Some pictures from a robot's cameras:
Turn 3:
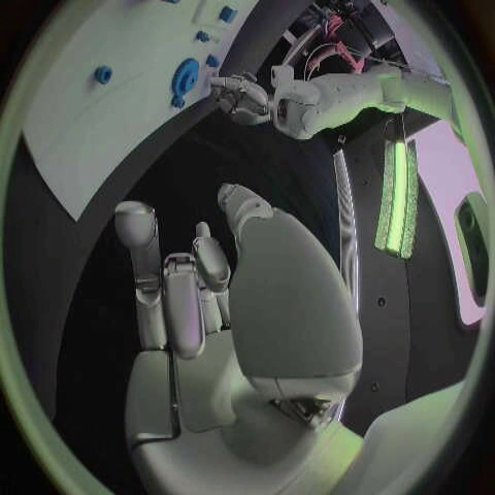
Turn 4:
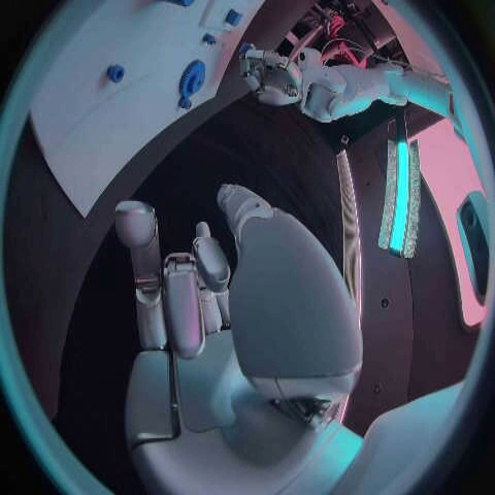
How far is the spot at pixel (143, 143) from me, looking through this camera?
About 18.5 centimeters

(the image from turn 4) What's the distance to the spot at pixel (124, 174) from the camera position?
About 18.7 centimeters

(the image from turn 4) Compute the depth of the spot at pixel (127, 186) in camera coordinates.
About 21.6 centimeters

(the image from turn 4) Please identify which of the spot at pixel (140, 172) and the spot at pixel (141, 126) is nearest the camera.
The spot at pixel (141, 126)

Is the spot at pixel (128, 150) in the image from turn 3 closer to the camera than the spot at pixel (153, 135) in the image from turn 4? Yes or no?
Yes

